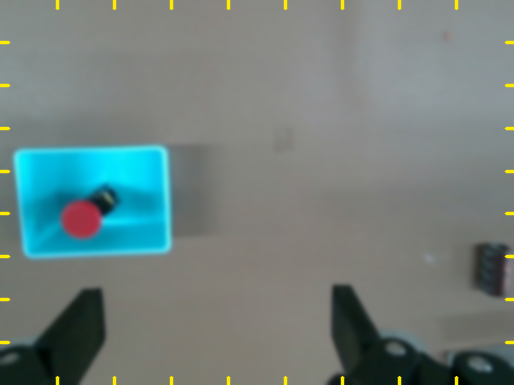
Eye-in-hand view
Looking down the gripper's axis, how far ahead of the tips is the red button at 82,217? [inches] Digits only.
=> 8.0
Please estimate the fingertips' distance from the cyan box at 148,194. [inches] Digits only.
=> 12.0
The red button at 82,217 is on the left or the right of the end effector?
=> left
